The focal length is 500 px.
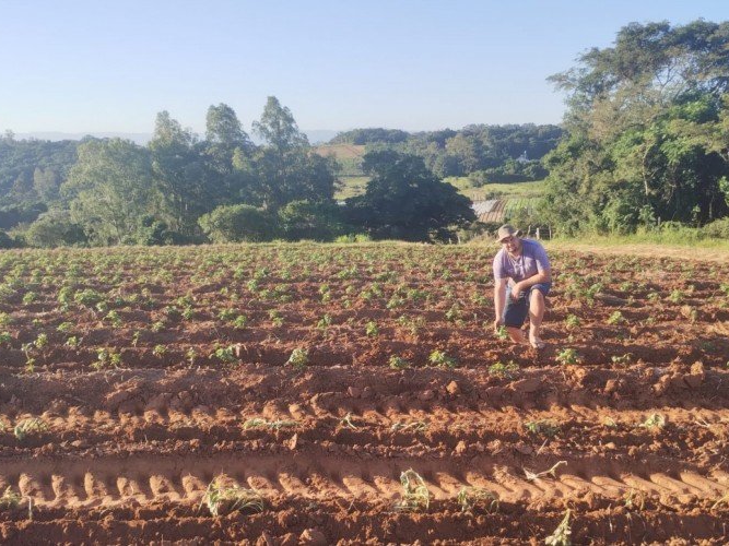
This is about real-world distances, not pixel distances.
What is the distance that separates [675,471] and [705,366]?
2.57 metres

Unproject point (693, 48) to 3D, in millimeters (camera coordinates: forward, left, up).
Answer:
(31394, -21090, 14397)

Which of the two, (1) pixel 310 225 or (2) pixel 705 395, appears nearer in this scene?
(2) pixel 705 395

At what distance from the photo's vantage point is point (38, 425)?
509cm

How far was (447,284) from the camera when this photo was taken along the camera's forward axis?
37.1 feet

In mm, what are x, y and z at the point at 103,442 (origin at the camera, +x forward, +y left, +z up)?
(4834, 2440, -1591)

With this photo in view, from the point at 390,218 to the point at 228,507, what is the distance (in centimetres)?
3000

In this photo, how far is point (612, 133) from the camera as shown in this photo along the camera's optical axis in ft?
78.4

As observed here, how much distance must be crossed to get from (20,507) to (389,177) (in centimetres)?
3104

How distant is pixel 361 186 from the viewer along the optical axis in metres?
59.3

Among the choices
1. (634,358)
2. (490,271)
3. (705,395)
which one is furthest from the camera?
(490,271)

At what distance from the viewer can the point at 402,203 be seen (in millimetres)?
33138

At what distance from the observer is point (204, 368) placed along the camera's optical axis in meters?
6.35

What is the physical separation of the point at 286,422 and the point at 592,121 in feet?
88.5

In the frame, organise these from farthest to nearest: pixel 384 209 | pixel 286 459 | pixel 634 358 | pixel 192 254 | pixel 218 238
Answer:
pixel 384 209 > pixel 218 238 > pixel 192 254 > pixel 634 358 > pixel 286 459

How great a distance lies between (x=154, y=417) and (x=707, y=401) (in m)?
5.89

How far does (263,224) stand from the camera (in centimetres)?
2867

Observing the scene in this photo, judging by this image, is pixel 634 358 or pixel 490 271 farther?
pixel 490 271

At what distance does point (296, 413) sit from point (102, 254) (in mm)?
15314

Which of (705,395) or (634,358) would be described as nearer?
(705,395)

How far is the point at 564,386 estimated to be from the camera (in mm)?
5545

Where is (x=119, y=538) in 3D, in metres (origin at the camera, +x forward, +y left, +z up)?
(3.64, 1.72, -1.88)

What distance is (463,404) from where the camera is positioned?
539 centimetres
